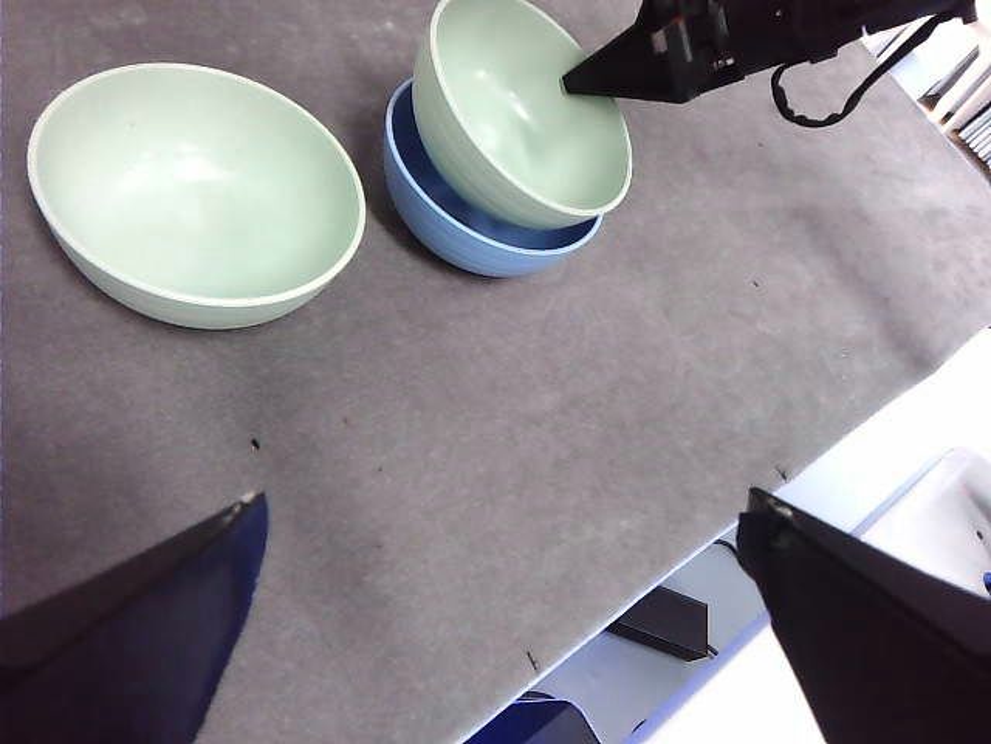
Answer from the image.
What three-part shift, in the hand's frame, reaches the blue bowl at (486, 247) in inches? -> 0.4 inches to the left, 0.2 inches up, 10.1 inches forward
